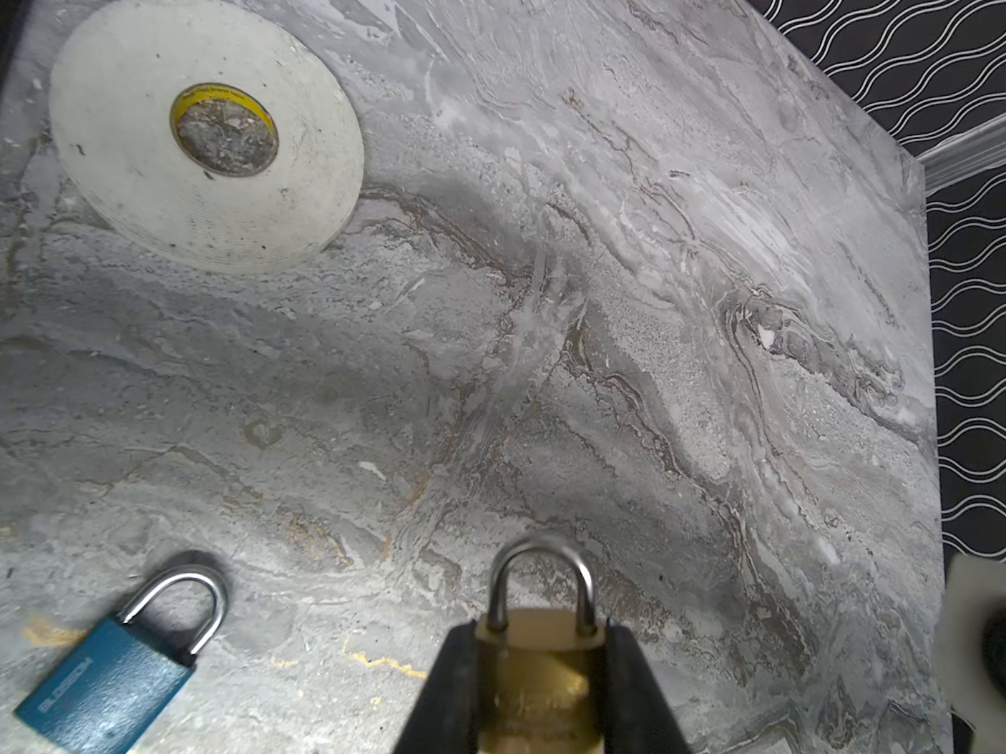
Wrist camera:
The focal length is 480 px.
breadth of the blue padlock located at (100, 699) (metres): 0.04
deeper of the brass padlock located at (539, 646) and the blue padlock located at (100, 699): blue padlock
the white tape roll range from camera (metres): 0.21
